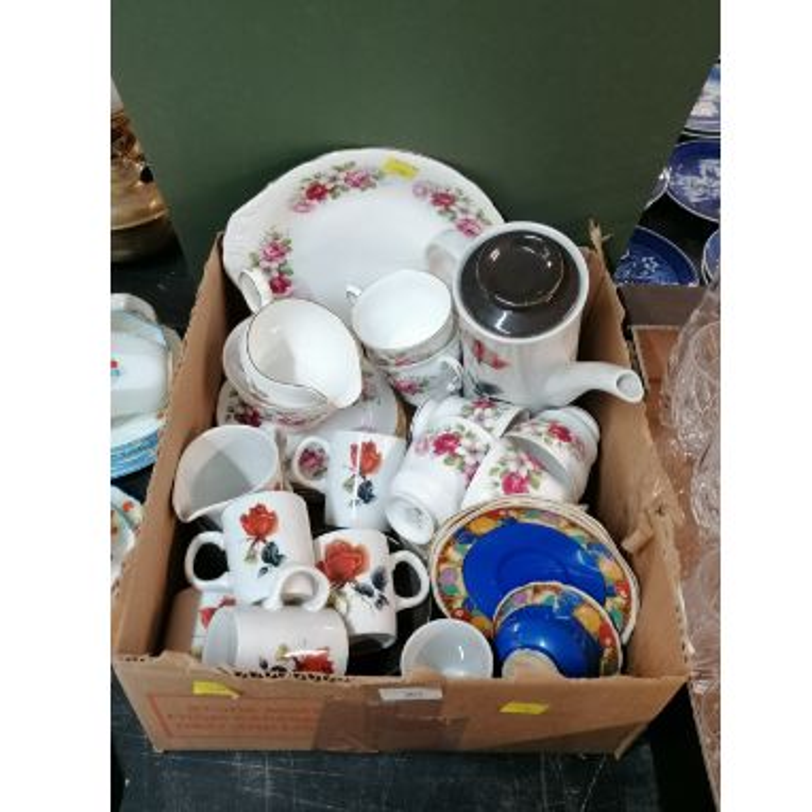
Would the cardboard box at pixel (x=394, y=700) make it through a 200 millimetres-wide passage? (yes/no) No
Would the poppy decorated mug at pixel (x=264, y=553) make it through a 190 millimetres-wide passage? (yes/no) Yes
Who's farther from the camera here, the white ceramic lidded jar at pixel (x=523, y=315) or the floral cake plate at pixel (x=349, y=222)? That would be the floral cake plate.
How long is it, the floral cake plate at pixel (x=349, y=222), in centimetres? 21.6 centimetres.
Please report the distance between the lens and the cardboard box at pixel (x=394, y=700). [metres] 0.702 metres from the camera.
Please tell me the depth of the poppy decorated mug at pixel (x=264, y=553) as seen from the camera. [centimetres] Estimated at 77.4 centimetres.
